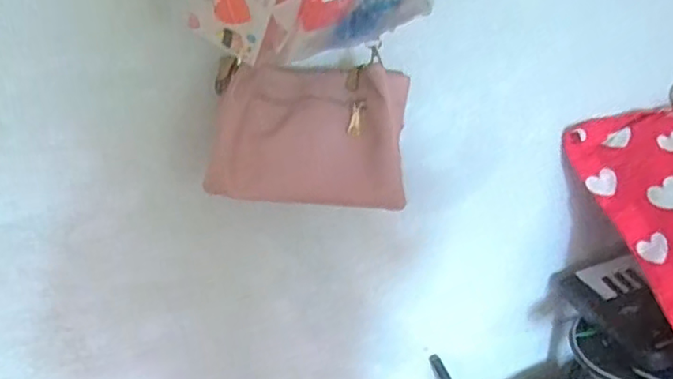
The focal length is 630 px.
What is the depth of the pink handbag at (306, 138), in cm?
72.0
